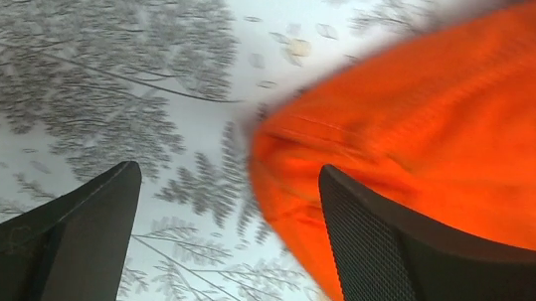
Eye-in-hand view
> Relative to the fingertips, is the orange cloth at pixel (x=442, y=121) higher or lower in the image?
In the image, the orange cloth at pixel (x=442, y=121) appears higher than the fingertips.
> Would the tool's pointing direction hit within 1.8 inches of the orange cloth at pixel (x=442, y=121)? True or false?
false
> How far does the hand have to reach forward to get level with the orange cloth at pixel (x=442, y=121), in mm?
Projected onto the approach axis, the distance from the fingertips to the orange cloth at pixel (x=442, y=121) comes to 23 millimeters.
